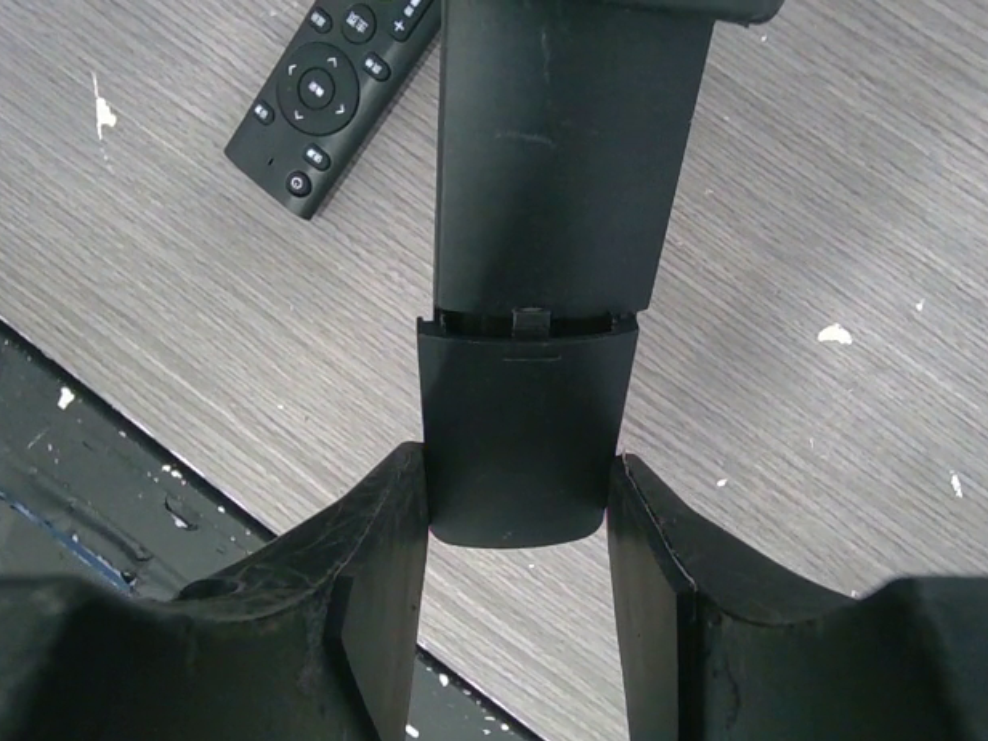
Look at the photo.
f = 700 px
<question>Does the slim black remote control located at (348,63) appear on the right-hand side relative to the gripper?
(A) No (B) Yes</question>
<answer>A</answer>
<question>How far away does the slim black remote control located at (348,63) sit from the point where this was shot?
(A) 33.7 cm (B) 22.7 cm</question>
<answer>B</answer>
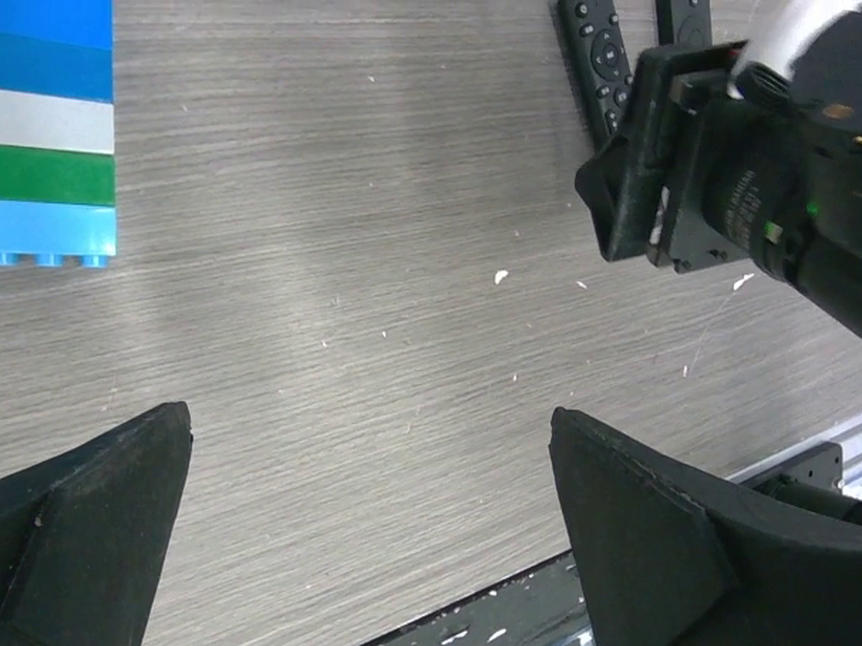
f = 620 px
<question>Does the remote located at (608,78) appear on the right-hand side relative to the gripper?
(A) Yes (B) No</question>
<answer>A</answer>
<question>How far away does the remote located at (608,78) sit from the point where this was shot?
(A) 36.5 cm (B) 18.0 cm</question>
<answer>A</answer>
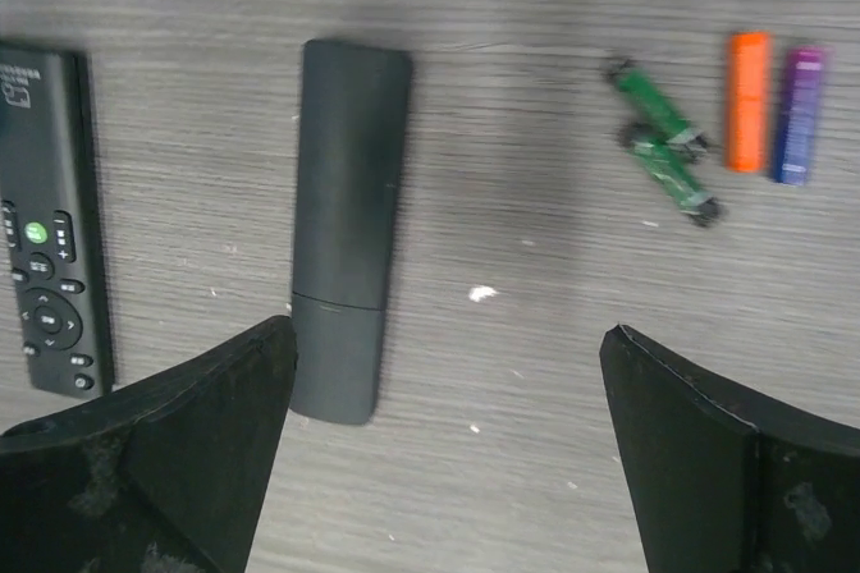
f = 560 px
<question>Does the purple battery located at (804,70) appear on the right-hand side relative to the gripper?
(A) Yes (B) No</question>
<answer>A</answer>
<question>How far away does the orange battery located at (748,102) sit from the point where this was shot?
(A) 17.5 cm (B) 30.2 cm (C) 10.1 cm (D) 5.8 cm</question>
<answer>A</answer>
